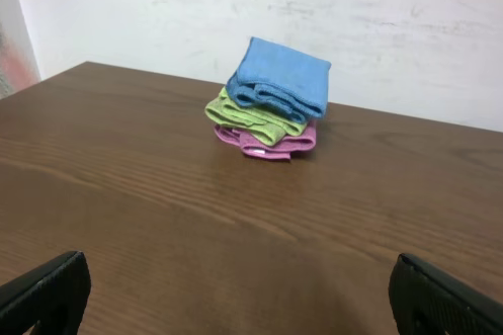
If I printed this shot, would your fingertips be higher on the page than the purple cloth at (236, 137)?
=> No.
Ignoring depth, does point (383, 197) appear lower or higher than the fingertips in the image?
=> In the image, point (383, 197) appears higher than the fingertips.
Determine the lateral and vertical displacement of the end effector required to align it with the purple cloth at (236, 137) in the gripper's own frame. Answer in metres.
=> To line the gripper up with the purple cloth at (236, 137) in its own frame, it should move 0.003 m left and 0.106 m down.
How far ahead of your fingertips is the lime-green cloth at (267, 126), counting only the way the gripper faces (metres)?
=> Looking down the gripper's axis, the fingertips are behind the lime-green cloth at (267, 126) by 0.309 m.
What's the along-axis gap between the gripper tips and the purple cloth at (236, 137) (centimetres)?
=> Ignoring sideways offset, the purple cloth at (236, 137) is ahead of the fingertips along the gripper's axis by 34.3 cm.
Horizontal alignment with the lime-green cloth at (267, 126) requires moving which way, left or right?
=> To line up with the lime-green cloth at (267, 126), the gripper must shift right.
